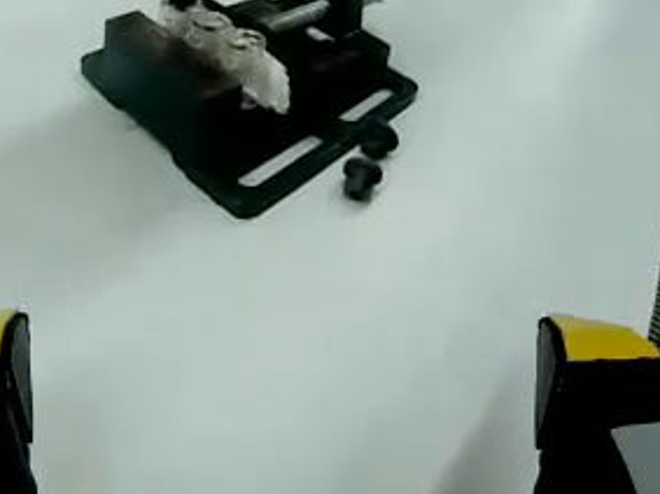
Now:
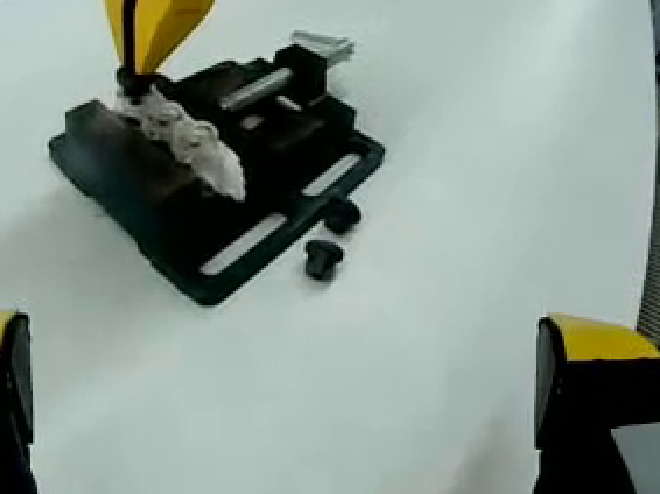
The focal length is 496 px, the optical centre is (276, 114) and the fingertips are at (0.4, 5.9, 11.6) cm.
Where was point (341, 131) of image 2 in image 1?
[376, 65]
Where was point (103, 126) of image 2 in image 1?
[145, 34]
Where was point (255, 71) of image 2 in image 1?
[291, 3]
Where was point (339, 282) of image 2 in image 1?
[375, 205]
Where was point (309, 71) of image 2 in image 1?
[346, 5]
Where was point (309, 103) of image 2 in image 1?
[344, 36]
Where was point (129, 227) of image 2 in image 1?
[164, 137]
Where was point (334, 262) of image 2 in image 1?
[373, 183]
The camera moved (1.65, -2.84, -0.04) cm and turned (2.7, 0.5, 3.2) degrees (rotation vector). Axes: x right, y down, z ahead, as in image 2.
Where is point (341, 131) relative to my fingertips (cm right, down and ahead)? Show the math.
Match in image 1: (376, 65)
Lens distortion: small
Corrected for the turn = (376, 65) rotated by (-2.7, -0.5, -3.2) degrees = (369, 83)
Shift in y = 83 - 131 = -48 px
Pixels from centre = 83 - 114 = -31 px
Depth = (focal length × move down - pixels from centre × move ahead) / shift = (496 × (-2.84) - (-31) × (-0.04)) / (-48) = (-1408.64 - 1.24) / (-48) = -1409.88 / (-48) = 29.4 cm
Right of the camera = (x - centre x) × depth / focal length = (341 - 276) × 29.4 / 496 = 3.9 cm
Down from the camera = (y - centre y) × depth / focal length = (131 - 114) × 29.4 / 496 = 1.0 cm
From the fingertips = (right, down, depth) - fingertips = (3.9, 1.0, 29.4) - (0.4, 5.9, 11.6) = (3.5, -4.9, 17.8) cm
Would closing now pinch that exact spot? no
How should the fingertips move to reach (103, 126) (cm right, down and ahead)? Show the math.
Match in image 1: (145, 34)
Lens distortion: small
Corrected for the turn = (145, 34) rotated by (-2.7, -0.5, -3.2) degrees = (138, 65)
Shift in y = 65 - 126 = -61 px
Pixels from centre = 65 - 114 = -49 px
Depth = (focal length × move down - pixels from centre × move ahead) / shift = (496 × (-2.84) - (-49) × (-0.04)) / (-61) = (-1408.64 - 1.96) / (-61) = -1410.6 / (-61) = 23.1 cm
Right of the camera ≈ -8.4 cm
Down from the camera ≈ 0.6 cm
From the fingertips = (right, down, depth) - fingertips = (-8.4, 0.6, 23.1) - (0.4, 5.9, 11.6) = (-8.8, -5.3, 11.5) cm
Would closing now pinch that exact spot? no
